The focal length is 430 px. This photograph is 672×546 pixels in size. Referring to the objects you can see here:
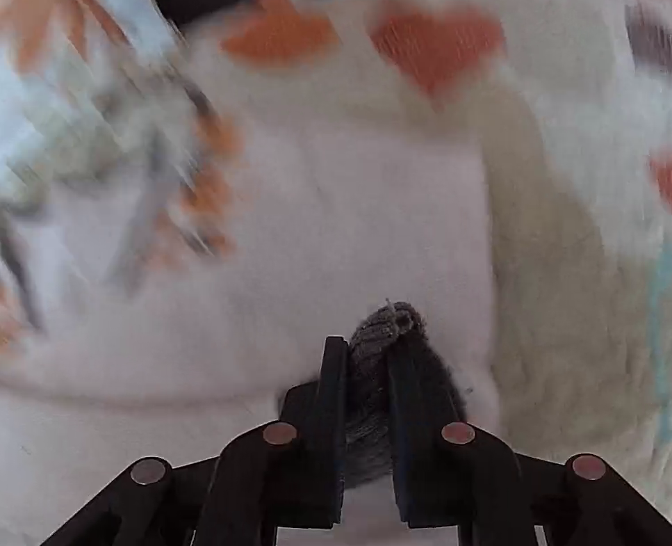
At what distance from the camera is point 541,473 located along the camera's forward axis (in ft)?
0.22

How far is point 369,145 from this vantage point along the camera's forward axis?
217 mm

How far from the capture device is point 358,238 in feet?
0.64

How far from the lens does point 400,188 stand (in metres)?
0.20

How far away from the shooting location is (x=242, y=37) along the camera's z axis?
0.28m

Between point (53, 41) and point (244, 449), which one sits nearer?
point (244, 449)

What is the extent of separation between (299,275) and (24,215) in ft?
0.83

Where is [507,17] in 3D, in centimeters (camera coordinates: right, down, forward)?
(11.4, -16.9, 23.1)

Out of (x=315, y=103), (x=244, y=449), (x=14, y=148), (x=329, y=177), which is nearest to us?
(x=244, y=449)

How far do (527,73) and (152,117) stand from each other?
25.1cm

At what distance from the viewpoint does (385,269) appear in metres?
0.19

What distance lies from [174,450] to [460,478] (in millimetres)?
152

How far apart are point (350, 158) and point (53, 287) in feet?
0.67

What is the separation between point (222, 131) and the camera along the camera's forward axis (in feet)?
0.79

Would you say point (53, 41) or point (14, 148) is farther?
point (14, 148)

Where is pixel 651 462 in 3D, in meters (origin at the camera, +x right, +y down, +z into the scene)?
(0.138, 0.089, 0.139)

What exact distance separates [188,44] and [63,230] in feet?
0.58

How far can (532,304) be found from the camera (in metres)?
0.18

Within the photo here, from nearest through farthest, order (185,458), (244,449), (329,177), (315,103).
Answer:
(244,449)
(185,458)
(329,177)
(315,103)

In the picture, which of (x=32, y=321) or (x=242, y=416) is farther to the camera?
(x=32, y=321)

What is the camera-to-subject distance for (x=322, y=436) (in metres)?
0.08

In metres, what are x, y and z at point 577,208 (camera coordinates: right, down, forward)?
(0.118, -0.030, 0.184)

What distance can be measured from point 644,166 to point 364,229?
158 millimetres
